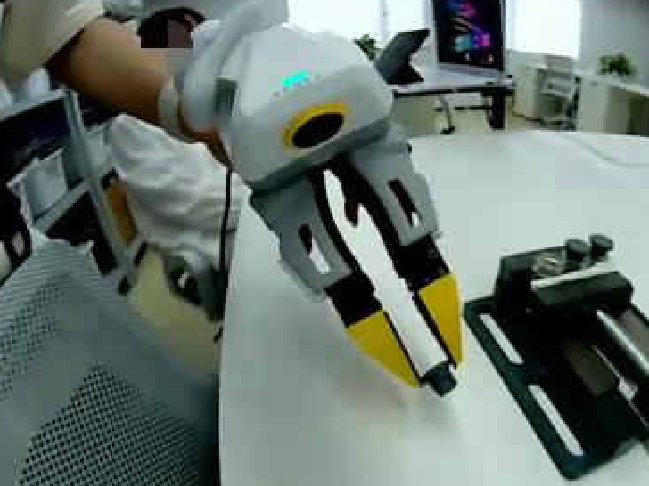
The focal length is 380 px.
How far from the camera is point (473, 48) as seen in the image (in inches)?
30.92

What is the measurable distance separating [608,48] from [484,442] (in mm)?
5168

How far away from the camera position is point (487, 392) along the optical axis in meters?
0.20

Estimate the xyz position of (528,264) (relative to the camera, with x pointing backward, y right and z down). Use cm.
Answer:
(-23.2, 13.9, 1.1)

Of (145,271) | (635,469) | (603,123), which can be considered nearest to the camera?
(635,469)

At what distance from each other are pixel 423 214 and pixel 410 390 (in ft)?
0.36

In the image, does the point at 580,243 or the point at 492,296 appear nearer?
the point at 580,243

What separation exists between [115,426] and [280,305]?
0.559 feet

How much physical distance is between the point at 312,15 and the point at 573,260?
14.573 feet

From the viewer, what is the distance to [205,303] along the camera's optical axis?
924 mm

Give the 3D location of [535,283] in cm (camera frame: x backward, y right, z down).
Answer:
(-20.9, 13.1, 2.2)

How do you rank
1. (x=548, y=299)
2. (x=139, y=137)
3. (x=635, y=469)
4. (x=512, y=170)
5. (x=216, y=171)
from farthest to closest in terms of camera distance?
(x=216, y=171)
(x=139, y=137)
(x=512, y=170)
(x=548, y=299)
(x=635, y=469)

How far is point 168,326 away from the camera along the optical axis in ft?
5.33

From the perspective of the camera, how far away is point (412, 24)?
381.0cm

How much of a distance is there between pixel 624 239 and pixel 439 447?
32.5 cm

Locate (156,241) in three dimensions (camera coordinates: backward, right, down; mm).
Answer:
(-898, -430, -25)

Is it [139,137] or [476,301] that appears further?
[139,137]

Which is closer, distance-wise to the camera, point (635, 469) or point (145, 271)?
point (635, 469)

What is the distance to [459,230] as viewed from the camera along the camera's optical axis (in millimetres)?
373

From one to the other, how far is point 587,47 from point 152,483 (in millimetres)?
5135

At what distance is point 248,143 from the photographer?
0.14 m

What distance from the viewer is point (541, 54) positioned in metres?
3.63

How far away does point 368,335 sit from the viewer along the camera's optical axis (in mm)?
183
